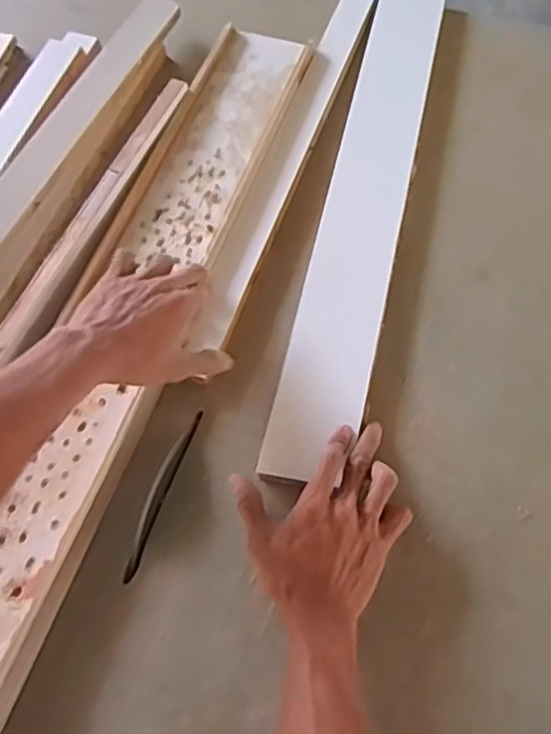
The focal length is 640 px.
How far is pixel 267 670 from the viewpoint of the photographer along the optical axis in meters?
0.52

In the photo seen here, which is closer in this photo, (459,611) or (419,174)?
(459,611)

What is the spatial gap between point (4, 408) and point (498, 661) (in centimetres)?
41.5

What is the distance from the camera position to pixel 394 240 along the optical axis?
2.135ft

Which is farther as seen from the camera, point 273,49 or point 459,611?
point 273,49

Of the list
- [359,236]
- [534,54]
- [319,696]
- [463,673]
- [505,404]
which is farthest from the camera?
[534,54]

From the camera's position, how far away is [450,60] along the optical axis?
759mm

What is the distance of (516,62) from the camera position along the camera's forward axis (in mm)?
756

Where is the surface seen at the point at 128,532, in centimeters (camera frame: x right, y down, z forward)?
(-12.2, 14.4, 58.4)

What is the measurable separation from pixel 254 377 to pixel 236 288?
0.10m

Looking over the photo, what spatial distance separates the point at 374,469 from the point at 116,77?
54.3 centimetres

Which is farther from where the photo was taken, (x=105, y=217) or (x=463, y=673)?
(x=105, y=217)

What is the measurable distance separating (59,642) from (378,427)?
31.7 centimetres

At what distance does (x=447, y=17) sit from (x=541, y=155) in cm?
23.9

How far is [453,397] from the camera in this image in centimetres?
60.0

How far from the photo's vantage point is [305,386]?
0.60 m

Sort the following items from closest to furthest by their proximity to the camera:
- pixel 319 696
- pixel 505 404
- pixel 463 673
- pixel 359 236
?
pixel 319 696, pixel 463 673, pixel 505 404, pixel 359 236

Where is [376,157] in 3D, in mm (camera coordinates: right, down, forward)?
(114, -233, 697)

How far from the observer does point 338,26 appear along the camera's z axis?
0.78 m

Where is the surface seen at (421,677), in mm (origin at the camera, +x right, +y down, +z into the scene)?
(119, 249, 505)

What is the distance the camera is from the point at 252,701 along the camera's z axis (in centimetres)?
51.7

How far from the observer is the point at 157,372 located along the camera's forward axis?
1.791 ft

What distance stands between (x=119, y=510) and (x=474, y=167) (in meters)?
0.51
